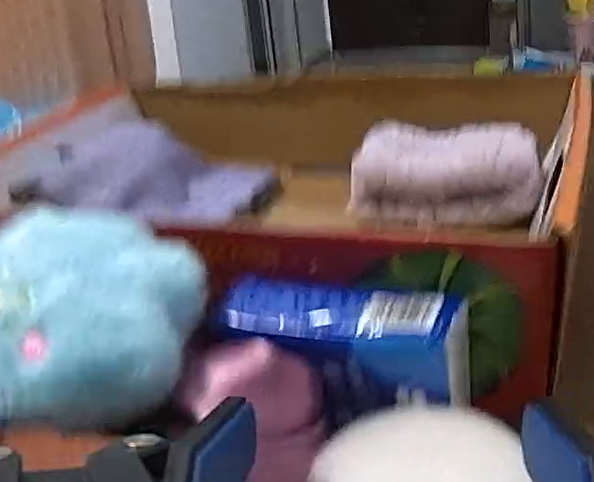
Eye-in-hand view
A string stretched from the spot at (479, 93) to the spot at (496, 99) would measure 1.1 cm.
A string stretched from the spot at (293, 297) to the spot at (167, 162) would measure 24.3 cm.
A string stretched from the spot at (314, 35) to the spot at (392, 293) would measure 454.5 cm.
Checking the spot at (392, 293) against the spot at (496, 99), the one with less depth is the spot at (392, 293).
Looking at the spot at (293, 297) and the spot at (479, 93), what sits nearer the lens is the spot at (293, 297).
